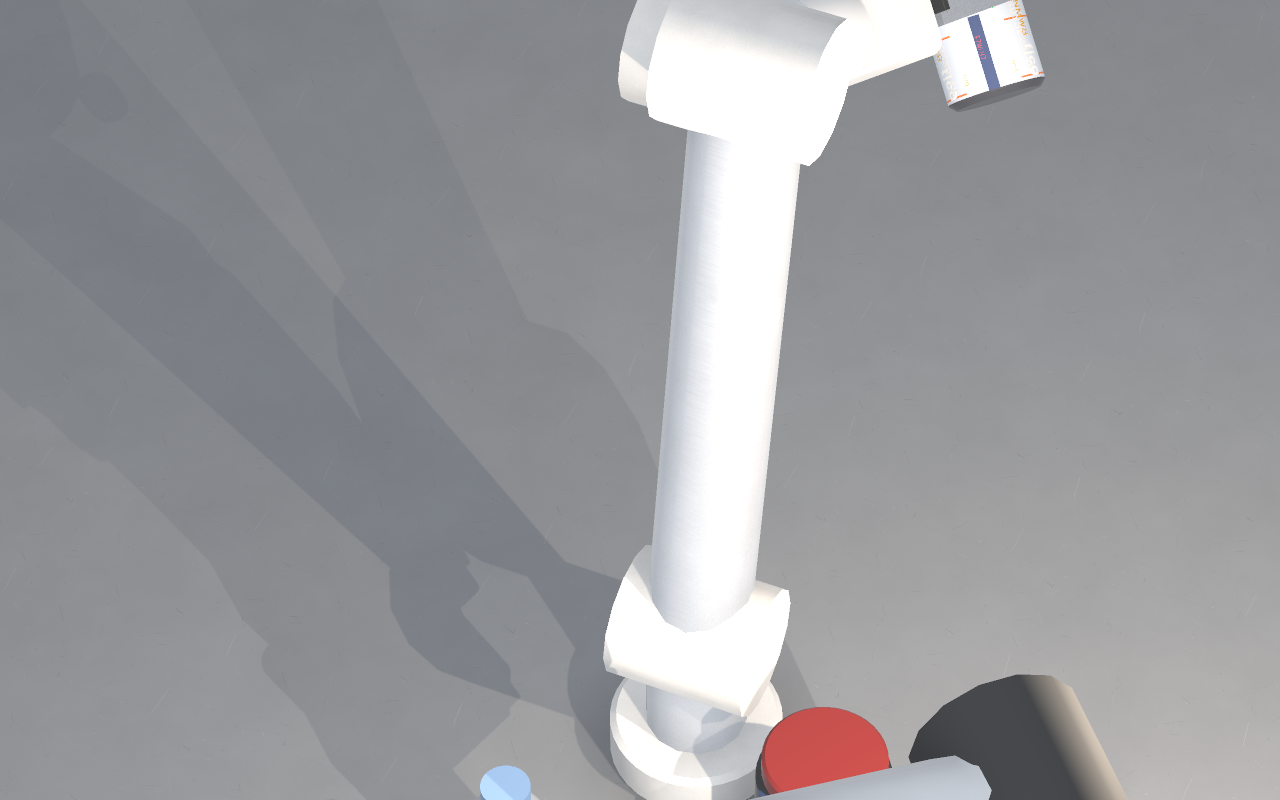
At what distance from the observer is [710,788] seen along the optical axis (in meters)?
2.52

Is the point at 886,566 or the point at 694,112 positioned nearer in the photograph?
the point at 694,112

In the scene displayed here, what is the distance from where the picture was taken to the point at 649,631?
245.2 cm

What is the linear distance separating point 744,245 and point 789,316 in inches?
22.17

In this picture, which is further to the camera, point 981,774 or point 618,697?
point 618,697

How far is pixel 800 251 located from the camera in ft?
9.36

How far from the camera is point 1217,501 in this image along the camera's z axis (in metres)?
2.70

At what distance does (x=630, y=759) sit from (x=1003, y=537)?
0.32 m

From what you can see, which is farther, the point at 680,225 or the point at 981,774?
the point at 680,225

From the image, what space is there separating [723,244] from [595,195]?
644 millimetres

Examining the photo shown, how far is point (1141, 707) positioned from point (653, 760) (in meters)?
0.32

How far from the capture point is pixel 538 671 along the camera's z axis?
2614 millimetres

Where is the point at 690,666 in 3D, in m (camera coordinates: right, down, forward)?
(0.030, 0.160, 2.448)

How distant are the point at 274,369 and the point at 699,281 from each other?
58.1 cm

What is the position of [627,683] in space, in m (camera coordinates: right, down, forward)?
(-0.008, 0.178, 2.563)

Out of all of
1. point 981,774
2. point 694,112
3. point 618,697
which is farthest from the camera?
point 618,697

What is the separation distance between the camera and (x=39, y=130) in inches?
115.50

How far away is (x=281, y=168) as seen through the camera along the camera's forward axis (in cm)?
290.8

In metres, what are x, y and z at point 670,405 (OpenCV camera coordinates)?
(0.018, 0.003, 2.352)

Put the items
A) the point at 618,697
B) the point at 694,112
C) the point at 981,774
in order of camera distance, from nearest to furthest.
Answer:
the point at 981,774, the point at 694,112, the point at 618,697

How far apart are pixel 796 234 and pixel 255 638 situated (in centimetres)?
50.4

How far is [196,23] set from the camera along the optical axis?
3.01 meters

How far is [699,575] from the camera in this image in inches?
95.03
